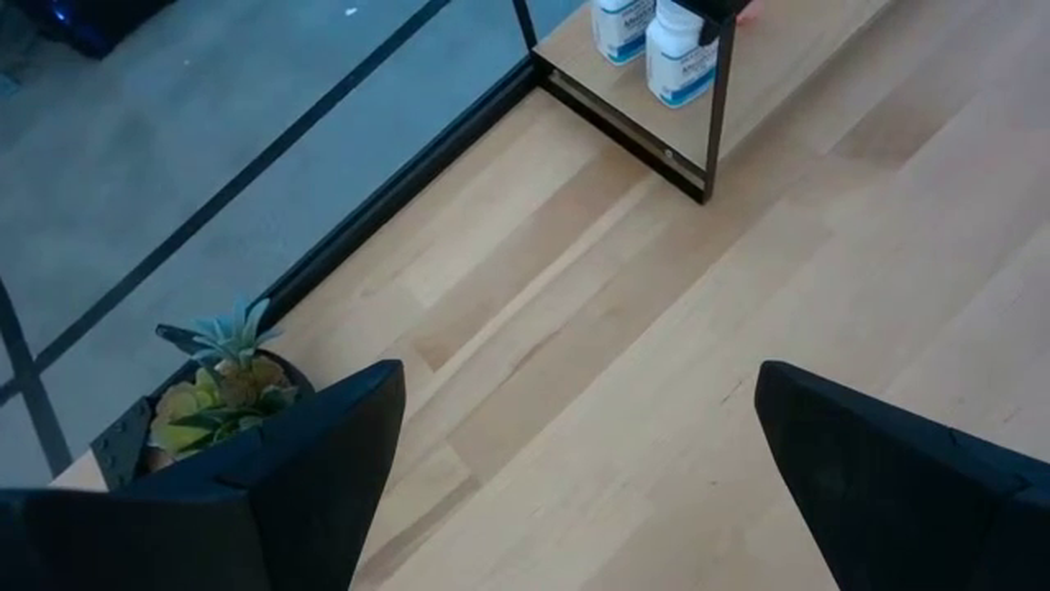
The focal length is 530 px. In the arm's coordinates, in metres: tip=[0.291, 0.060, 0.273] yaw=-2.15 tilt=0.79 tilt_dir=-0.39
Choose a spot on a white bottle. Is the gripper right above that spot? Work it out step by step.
White bottle: pixel (620, 33)
Going straight down, the gripper lands at: (620, 495)
Gap right in the image ≈ 0.025 m
Gap up in the image ≈ 0.325 m
Image right, in the arm's axes = (cos(yaw), sin(yaw)) = (cos(-2.15), sin(-2.15)) = (-0.547, -0.837)
Image up, in the arm's axes = (-sin(yaw), cos(yaw)) = (0.837, -0.547)
Move = gap right * image right + gap up * image up = 0.025 * (-0.547, -0.837) + 0.325 * (0.837, -0.547) = (0.258, -0.199) m
Goal = tip + move = (0.291, 0.060) + (0.258, -0.199) = (0.549, -0.139) m
Length of the move = sqrt(0.258^2 + (-0.199)^2) = 0.326 m
Lined up (within 0.02 m)? 0.326 >= 0.02, so no
